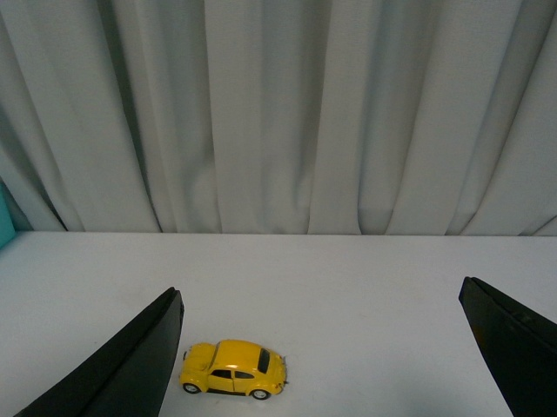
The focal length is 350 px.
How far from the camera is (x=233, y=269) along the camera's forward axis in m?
0.511

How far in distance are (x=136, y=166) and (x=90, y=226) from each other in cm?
16.1

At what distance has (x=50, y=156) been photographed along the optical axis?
20.24 inches

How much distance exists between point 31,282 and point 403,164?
55.8 centimetres

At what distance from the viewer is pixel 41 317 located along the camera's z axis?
434 millimetres

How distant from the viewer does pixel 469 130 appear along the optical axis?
0.444m

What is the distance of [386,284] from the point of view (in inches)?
18.98

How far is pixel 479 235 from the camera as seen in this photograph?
22.64 inches

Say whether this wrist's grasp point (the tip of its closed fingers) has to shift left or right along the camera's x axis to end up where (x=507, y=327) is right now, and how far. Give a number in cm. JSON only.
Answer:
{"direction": "right", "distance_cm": 4.4}

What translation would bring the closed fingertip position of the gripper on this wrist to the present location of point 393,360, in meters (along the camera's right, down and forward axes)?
(0.118, 0.141, 0.278)

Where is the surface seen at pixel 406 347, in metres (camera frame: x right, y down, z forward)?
(0.145, 0.154, 0.394)

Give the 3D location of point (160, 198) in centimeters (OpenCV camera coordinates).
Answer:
(-18.9, -2.3, 55.5)

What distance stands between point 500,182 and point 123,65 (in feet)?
1.796

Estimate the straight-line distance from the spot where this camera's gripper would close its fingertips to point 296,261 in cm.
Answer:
42.9

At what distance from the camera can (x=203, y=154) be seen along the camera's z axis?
50.5 centimetres

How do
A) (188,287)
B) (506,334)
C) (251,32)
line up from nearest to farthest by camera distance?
1. (506,334)
2. (251,32)
3. (188,287)

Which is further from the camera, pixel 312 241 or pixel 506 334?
pixel 312 241

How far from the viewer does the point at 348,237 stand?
0.578m

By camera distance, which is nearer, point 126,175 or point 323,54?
point 323,54

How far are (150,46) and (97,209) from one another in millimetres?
291

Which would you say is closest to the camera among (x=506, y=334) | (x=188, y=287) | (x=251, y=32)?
(x=506, y=334)

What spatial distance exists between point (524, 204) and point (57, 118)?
684mm

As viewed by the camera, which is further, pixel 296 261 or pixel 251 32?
pixel 296 261

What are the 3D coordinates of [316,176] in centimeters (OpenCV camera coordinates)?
(5.4, -5.2, 50.0)

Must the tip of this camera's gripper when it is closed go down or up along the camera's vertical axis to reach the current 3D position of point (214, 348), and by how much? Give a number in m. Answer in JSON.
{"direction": "down", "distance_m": 0.120}

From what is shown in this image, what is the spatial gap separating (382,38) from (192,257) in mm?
395

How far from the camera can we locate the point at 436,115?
43.4cm
